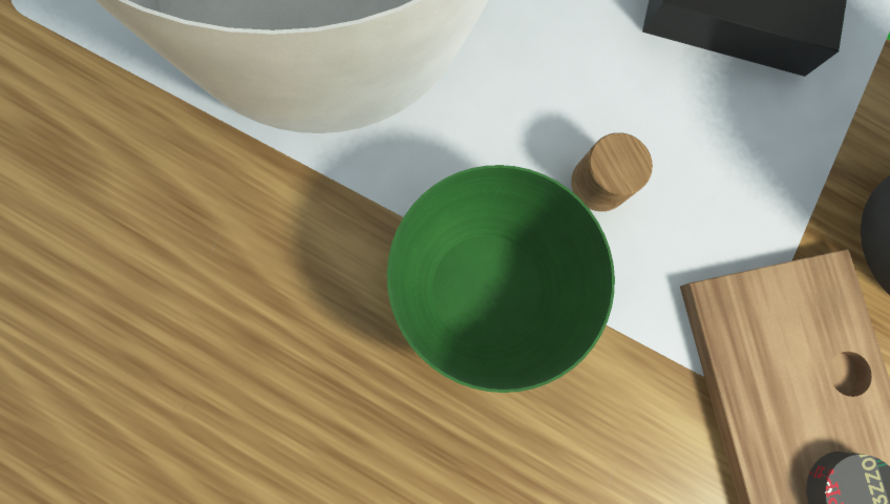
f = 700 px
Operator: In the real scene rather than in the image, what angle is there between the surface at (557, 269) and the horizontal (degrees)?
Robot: 55°.
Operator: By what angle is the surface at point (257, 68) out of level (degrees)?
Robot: 83°.
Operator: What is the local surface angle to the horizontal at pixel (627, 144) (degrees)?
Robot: 0°.
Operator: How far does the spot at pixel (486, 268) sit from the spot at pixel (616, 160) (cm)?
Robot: 7.9cm.
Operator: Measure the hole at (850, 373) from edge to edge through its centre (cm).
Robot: 2.1cm.
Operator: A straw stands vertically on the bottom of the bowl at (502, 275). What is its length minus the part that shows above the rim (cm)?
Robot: 4.7cm.
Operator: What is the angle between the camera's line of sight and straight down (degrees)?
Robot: 11°.
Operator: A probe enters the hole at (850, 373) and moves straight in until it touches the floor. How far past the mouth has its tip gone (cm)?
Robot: 1.0cm.
